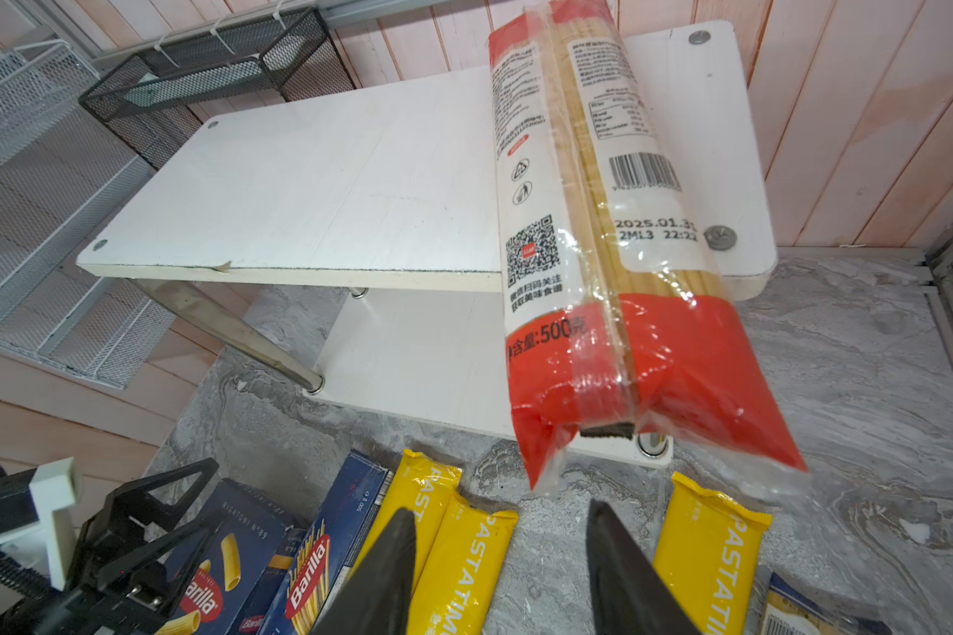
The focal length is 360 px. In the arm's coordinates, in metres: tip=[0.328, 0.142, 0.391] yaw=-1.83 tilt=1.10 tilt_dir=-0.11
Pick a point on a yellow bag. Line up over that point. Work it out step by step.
Yellow bag: pixel (705, 562)
Where the gripper would land: (585, 573)
Error right in the picture ≈ 0.118 m
Error up in the picture ≈ 0.005 m
Picture right, in the arm's axes = (cos(yaw), sin(yaw)) = (cos(-1.83), sin(-1.83)) = (-0.256, -0.967)
Picture up, in the arm's axes = (-sin(yaw), cos(yaw)) = (0.967, -0.256)
Move = error right × picture right + error up × picture up = 0.118 × (-0.256, -0.967) + 0.005 × (0.967, -0.256) = (-0.025, -0.115) m
New position = tip + move = (0.328, 0.142) + (-0.025, -0.115) = (0.303, 0.027) m
Length of the move = √((-0.025)² + (-0.115)²) = 0.118 m
Lined up to begin with (within 0.02 m)? 0.118 ≥ 0.02, so no
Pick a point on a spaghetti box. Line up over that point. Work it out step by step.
Spaghetti box: pixel (326, 556)
Where the gripper would land: (585, 573)
Error right in the picture ≈ -0.297 m
Error up in the picture ≈ 0.020 m
Picture right, in the arm's axes = (cos(yaw), sin(yaw)) = (cos(-1.83), sin(-1.83)) = (-0.256, -0.967)
Picture up, in the arm's axes = (-sin(yaw), cos(yaw)) = (0.967, -0.256)
Move = error right × picture right + error up × picture up = -0.297 × (-0.256, -0.967) + 0.020 × (0.967, -0.256) = (0.095, 0.282) m
New position = tip + move = (0.328, 0.142) + (0.095, 0.282) = (0.423, 0.424) m
Length of the move = √(0.095² + 0.282²) = 0.298 m
Lined up to begin with (within 0.02 m)? 0.298 ≥ 0.02, so no
